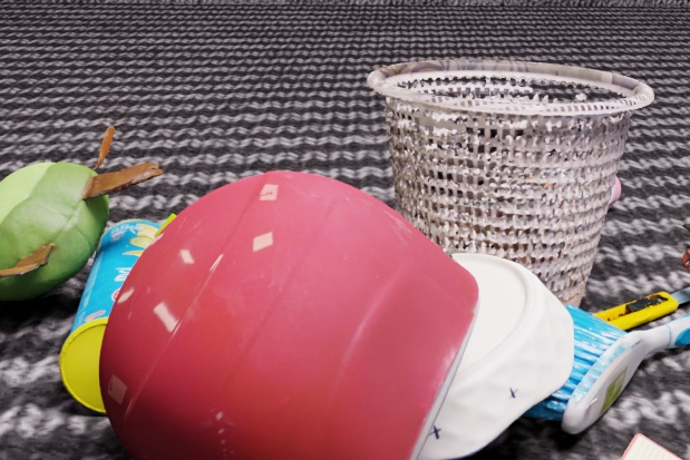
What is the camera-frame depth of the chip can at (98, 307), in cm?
76.7
